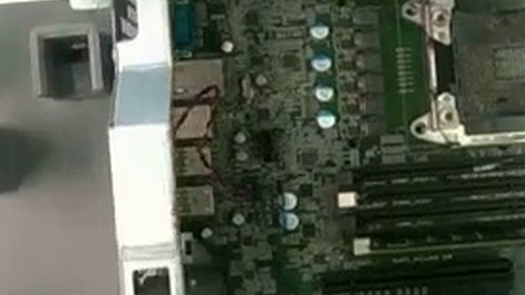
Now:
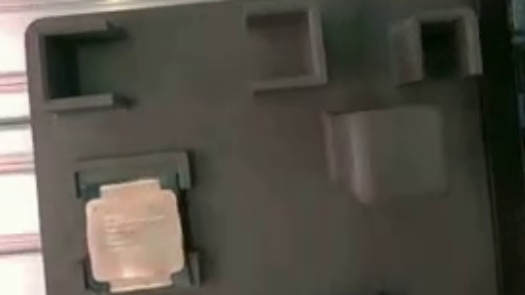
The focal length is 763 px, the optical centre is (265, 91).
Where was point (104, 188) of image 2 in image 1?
out of view
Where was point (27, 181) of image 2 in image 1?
out of view
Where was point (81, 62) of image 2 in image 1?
out of view
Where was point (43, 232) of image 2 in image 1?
out of view
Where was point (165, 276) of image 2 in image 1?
out of view
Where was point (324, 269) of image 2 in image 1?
out of view
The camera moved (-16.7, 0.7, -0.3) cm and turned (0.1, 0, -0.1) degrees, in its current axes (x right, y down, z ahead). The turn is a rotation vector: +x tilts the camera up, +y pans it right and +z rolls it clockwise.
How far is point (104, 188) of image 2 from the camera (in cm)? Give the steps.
Match in image 1: out of view, so can't triangulate
Depth ≈ 35.1 cm
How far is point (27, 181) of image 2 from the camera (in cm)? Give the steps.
Match in image 1: out of view, so can't triangulate
Depth ≈ 36.9 cm
